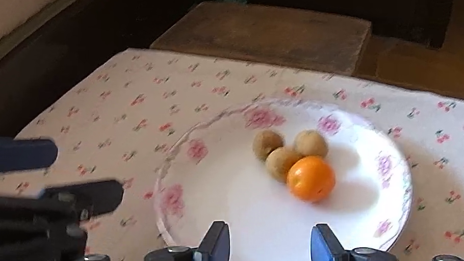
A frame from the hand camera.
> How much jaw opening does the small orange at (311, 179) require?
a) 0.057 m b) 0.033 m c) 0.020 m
b)
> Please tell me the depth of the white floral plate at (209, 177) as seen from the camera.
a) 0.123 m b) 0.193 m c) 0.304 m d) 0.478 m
c)
